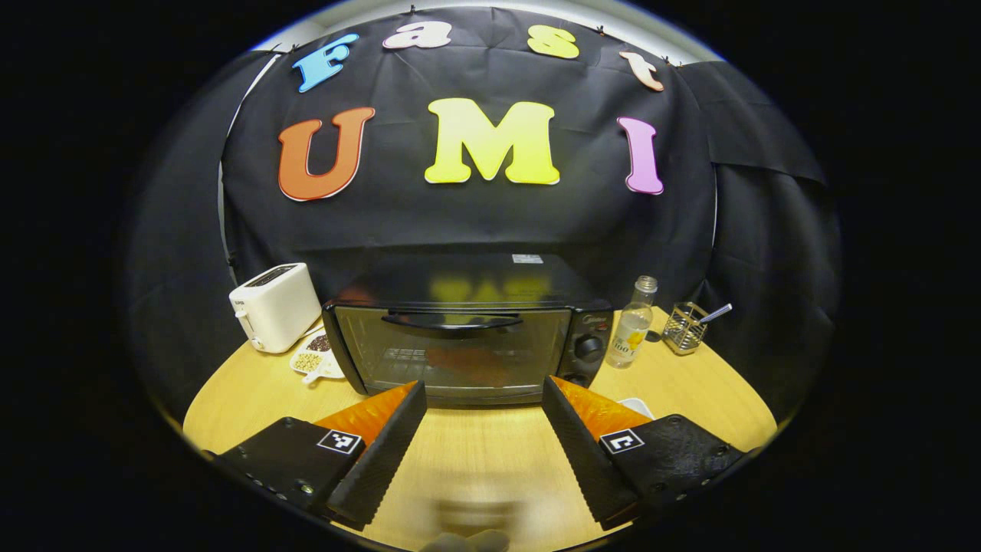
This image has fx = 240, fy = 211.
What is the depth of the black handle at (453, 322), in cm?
22.7
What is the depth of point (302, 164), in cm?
44.3
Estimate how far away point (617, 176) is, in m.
0.555
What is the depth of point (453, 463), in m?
0.214
